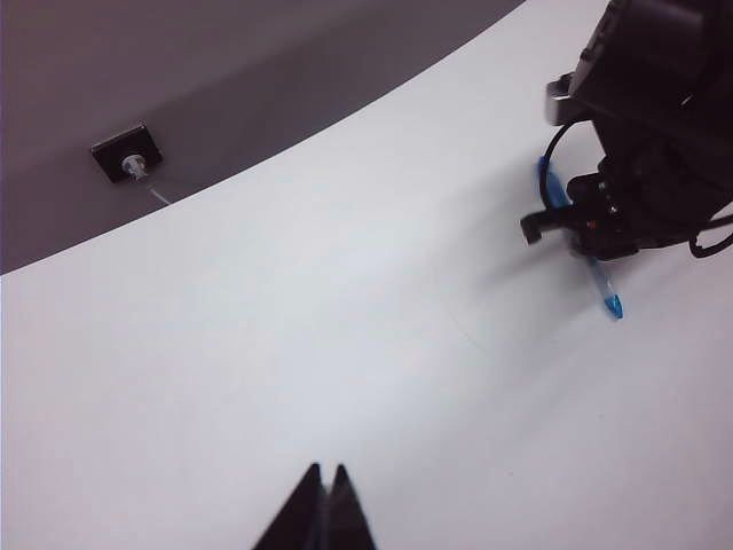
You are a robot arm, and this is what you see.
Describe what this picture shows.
A dark robotic arm with a gripper is over a blue-ended pen on a white surface, with a grey area and a small dark square fixture behind, and the tips of another gripper at the bottom edge.
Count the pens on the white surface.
There is one pen on the white surface.
Would you say the pen at pixel x=607, y=296 sits under 200 millimetres away from the camera?
No
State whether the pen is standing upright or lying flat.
Lying flat
the depth at the spot at x=72, y=195? Tell me briefly.
Around 814 millimetres.
